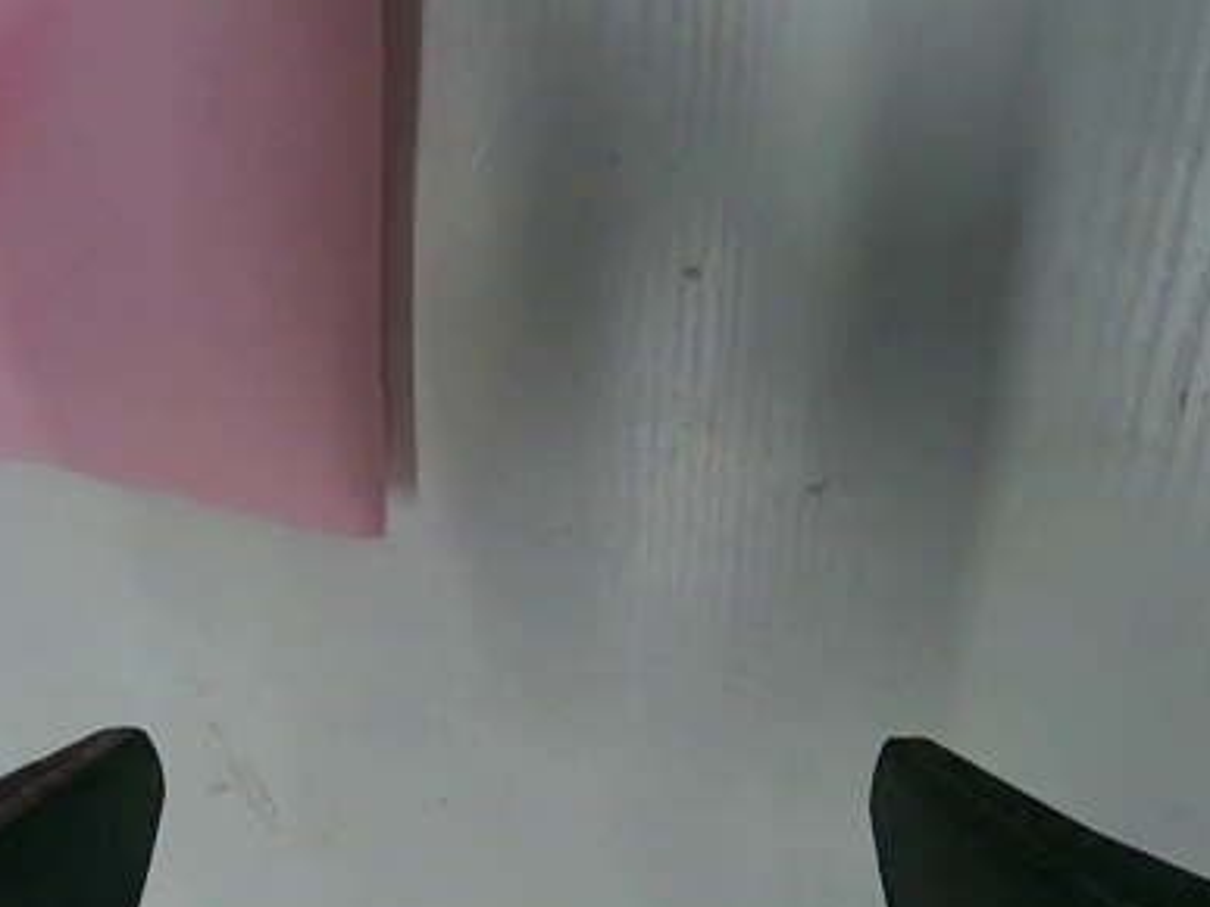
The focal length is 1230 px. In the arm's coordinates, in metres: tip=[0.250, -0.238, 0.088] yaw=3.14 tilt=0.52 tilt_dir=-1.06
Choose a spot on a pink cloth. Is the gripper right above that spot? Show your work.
Pink cloth: at (104, 120)
Where the gripper would land: (635, 555)
Gap right in the picture: about -0.083 m
Gap up in the picture: about 0.069 m
Picture right, in the arm's axes = (cos(yaw), sin(yaw)) = (cos(3.14), sin(3.14)) = (-1.000, 0.002)
Picture up, in the arm's axes = (-sin(yaw), cos(yaw)) = (-0.002, -1.000)
Move = gap right * picture right + gap up * picture up = -0.083 * (-1.000, 0.002) + 0.069 * (-0.002, -1.000) = (0.083, -0.069) m
Target = tip + move = (0.250, -0.238) + (0.083, -0.069) = (0.333, -0.307) m
Length of the move = sqrt(0.083^2 + (-0.069)^2) = 0.108 m
Lined up (within 0.02 m)? 0.108 >= 0.02, so no
